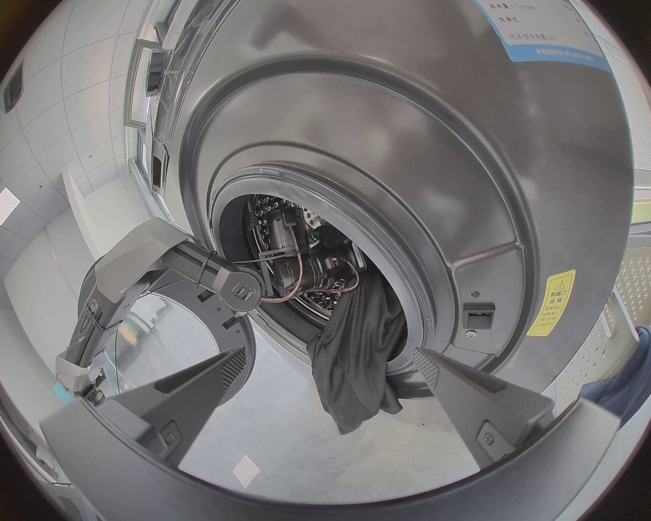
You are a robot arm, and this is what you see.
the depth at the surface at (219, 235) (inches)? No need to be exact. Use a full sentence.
The estimated depth of the surface at (219, 235) from the camera is 9 in.
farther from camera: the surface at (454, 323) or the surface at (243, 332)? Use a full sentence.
Of the surface at (454, 323) and the surface at (243, 332), the camera is farther from the surface at (243, 332).
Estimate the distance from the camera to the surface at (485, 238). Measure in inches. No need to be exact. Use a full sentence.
The image puts the surface at (485, 238) at a depth of 3 in.
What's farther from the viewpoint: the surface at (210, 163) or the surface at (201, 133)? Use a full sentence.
Comparing the surface at (201, 133) and the surface at (210, 163), the more distant object is the surface at (210, 163).
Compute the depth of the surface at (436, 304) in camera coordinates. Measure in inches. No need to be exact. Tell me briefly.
The depth at the surface at (436, 304) is 5 in.
